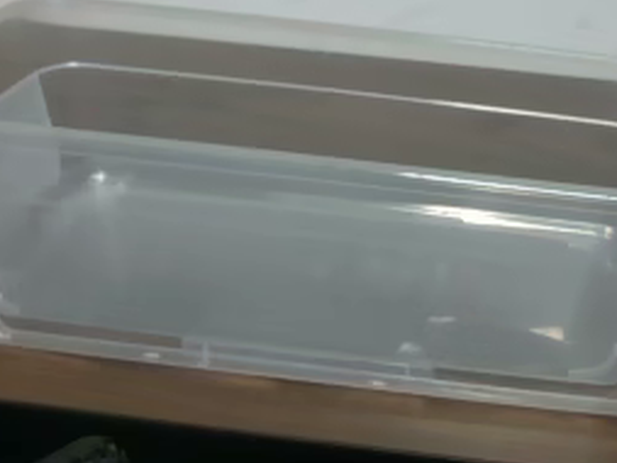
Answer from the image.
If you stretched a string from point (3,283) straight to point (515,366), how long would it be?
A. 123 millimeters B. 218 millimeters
B
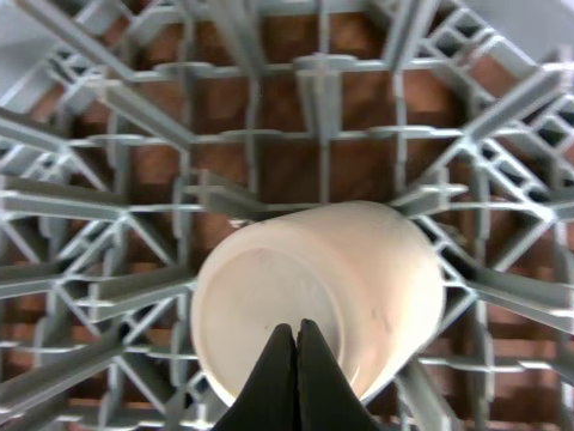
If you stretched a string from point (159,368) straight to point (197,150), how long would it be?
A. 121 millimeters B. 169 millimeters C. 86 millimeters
A
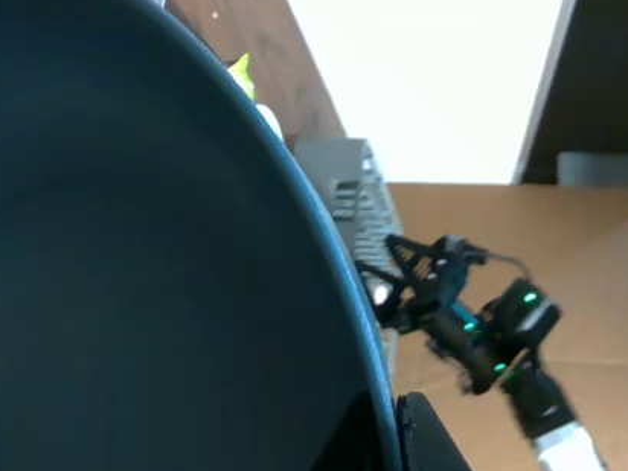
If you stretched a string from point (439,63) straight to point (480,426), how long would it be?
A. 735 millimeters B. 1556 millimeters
A
